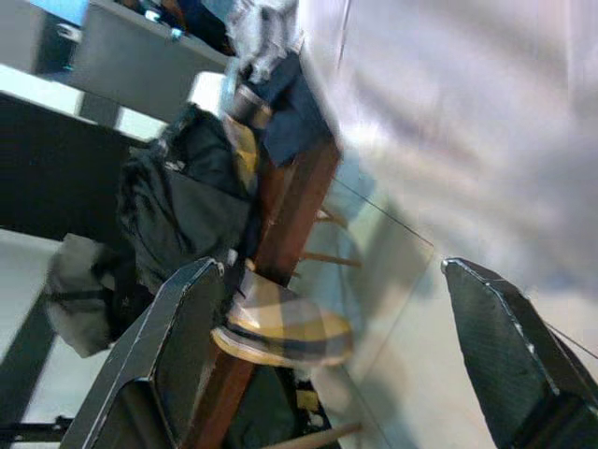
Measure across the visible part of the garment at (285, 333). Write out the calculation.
Actual span ≈ 11.8 cm
Endpoints: (270, 364), (303, 298)
Apparent span = √((303 - 270)² + (364 - 298)²) = 74 px
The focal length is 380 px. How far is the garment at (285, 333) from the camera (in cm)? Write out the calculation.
Distance = focal length · actual span / apparent span = 380 · 11.8 / 74 = 60.6 cm
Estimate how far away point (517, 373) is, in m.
0.076
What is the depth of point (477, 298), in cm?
9.2
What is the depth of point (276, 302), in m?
0.574
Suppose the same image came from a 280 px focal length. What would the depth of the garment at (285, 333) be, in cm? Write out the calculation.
Distance = focal length · actual span / apparent span = 280 · 11.8 / 74 = 44.6 cm
